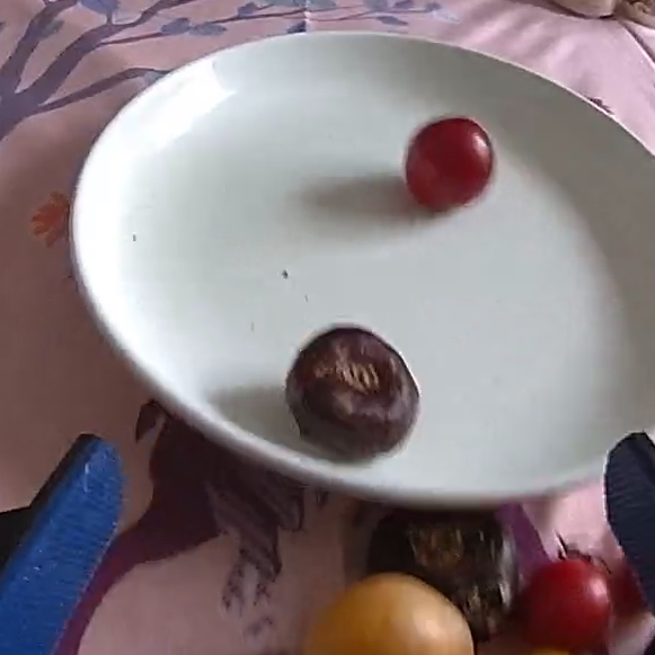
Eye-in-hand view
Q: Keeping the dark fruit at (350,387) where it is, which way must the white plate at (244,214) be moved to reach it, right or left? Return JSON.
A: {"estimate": "right"}
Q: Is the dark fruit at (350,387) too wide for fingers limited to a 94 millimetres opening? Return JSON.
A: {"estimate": false}
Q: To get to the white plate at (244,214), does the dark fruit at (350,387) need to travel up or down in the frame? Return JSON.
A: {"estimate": "up"}
